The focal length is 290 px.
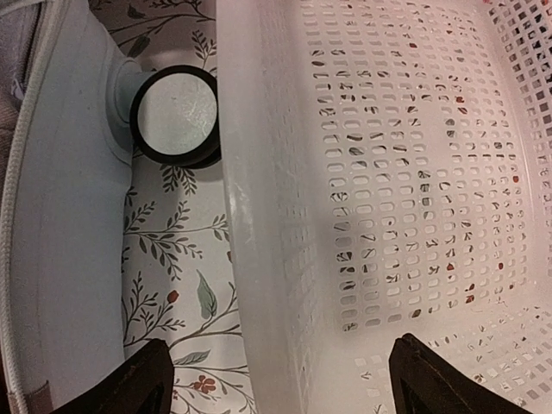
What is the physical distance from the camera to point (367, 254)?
0.612 ft

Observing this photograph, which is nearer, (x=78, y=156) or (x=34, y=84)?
(x=34, y=84)

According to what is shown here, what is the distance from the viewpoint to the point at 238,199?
84 millimetres

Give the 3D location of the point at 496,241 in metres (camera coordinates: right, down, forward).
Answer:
(0.174, 0.028, 0.188)

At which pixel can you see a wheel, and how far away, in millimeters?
[177,113], 142 millimeters

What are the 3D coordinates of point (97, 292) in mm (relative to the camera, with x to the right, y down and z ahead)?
(-97, 47, 132)

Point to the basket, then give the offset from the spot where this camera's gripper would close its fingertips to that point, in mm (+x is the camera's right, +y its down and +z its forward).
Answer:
(242, 172), offset (-12, -62, -8)

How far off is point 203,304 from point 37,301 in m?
0.113

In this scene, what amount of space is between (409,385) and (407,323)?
0.120 m

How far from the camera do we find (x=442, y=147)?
0.624ft

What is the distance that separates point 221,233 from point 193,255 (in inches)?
0.94

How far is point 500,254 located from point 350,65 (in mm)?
188

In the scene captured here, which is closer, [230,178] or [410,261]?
[230,178]

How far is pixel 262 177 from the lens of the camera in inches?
3.43

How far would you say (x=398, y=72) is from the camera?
19.5 cm

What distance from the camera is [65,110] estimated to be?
0.309ft

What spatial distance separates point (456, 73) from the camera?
0.195 metres

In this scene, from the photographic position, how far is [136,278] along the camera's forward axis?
18.3 centimetres

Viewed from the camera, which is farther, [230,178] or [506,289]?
[506,289]
